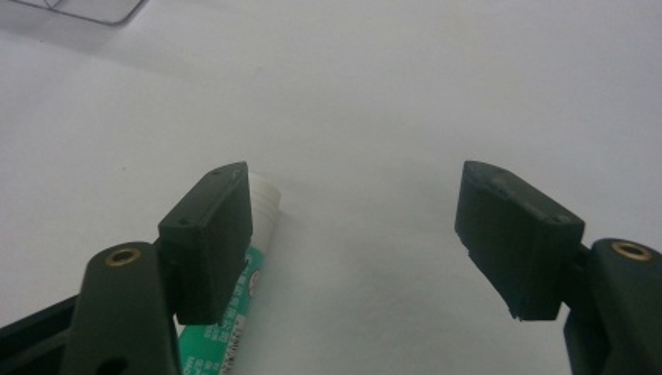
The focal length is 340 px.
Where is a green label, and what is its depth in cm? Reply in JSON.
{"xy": [208, 341], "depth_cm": 10.3}
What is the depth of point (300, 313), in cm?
12.7
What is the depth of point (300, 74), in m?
0.18
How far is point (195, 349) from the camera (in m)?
0.10
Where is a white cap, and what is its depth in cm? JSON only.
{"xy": [266, 194], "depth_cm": 12.8}
